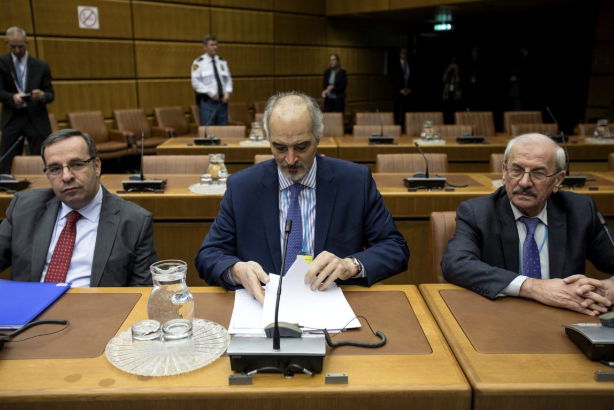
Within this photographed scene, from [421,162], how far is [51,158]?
8.83ft

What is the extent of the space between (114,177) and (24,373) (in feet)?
8.96

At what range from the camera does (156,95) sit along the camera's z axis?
318 inches

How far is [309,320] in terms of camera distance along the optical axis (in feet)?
4.59

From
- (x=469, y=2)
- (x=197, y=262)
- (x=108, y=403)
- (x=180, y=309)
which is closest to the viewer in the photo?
(x=108, y=403)

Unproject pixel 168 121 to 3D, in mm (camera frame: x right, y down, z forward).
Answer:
(-2209, -1329, 7984)

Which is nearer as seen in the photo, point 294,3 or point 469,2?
point 469,2

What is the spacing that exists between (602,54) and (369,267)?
31.5ft

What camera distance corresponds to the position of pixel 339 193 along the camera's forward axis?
1.96 m

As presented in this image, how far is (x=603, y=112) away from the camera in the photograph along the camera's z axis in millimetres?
9281

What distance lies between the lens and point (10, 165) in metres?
5.61

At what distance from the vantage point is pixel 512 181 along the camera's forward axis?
6.39 ft

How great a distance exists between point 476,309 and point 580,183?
7.32ft

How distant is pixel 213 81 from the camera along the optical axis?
7.20 meters

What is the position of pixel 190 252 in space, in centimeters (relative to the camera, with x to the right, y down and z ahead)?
(-76, 31, 326)

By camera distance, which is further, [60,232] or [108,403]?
[60,232]

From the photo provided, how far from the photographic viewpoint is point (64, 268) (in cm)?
201

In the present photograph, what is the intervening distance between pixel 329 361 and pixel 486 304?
0.63 m

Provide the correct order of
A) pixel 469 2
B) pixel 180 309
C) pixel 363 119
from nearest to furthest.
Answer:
1. pixel 180 309
2. pixel 363 119
3. pixel 469 2

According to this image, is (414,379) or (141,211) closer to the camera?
(414,379)

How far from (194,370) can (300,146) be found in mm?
946

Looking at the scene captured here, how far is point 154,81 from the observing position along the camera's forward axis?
8.01 meters

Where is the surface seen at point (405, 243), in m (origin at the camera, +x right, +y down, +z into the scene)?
(0.39, 0.15, 1.96)
